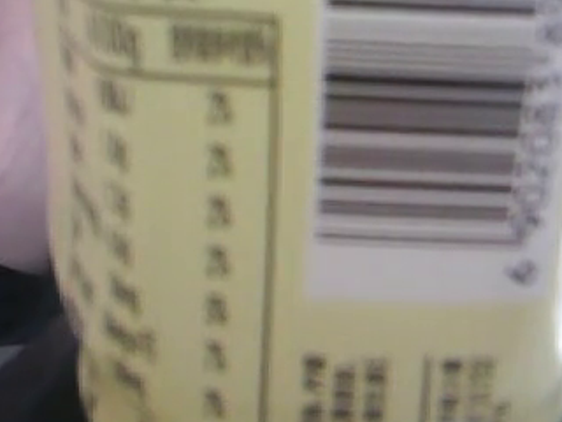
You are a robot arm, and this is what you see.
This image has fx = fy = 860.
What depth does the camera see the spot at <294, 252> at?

67 mm.

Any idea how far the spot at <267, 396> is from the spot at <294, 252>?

14 mm.

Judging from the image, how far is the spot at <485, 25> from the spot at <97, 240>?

36 mm.

